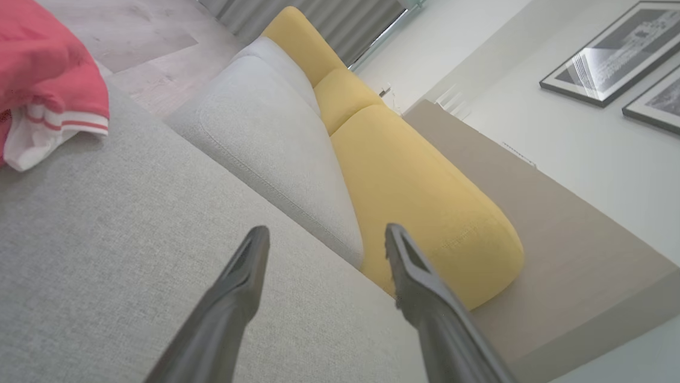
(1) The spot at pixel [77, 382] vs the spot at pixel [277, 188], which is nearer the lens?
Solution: the spot at pixel [77, 382]
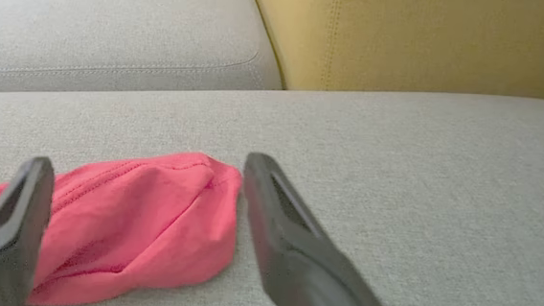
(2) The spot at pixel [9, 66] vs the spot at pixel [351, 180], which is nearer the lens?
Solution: the spot at pixel [351, 180]
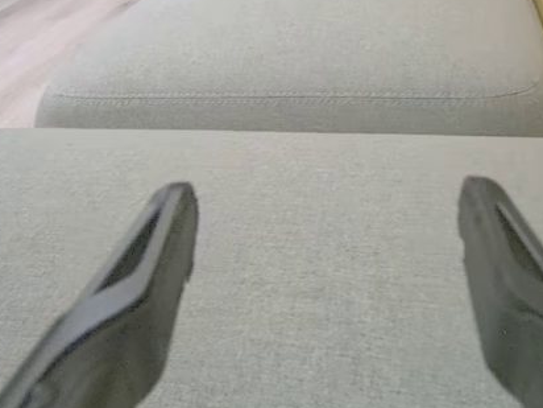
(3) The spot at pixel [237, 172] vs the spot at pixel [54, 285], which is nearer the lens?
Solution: the spot at pixel [54, 285]
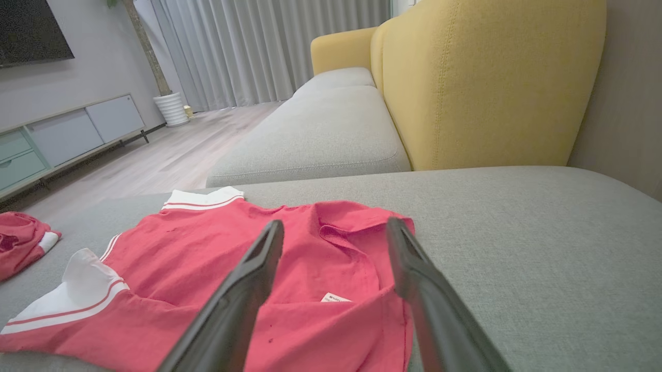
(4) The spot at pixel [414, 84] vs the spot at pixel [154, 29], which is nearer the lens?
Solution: the spot at pixel [414, 84]
